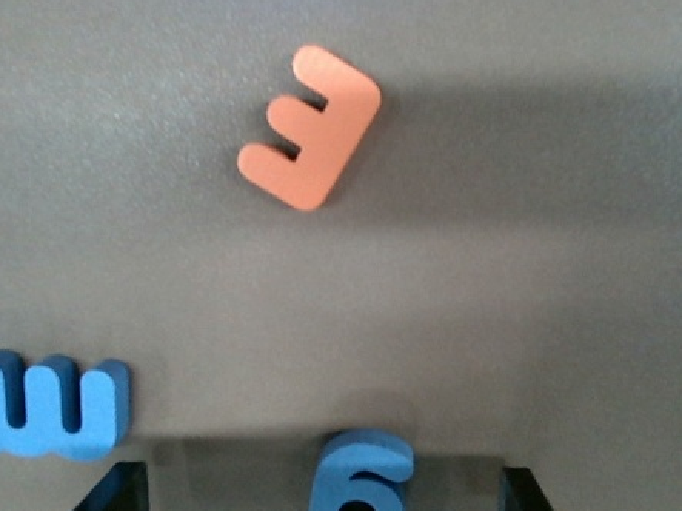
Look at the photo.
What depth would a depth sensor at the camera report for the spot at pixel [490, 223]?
That's 14.3 cm.
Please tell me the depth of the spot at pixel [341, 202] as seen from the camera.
Roughly 14.5 cm.
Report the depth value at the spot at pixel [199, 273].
Roughly 15.1 cm from the viewpoint.
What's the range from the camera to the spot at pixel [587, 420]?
15.0 cm, roughly.
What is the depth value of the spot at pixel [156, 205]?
It's 14.9 cm away.
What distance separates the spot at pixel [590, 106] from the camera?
It's 13.6 cm away.
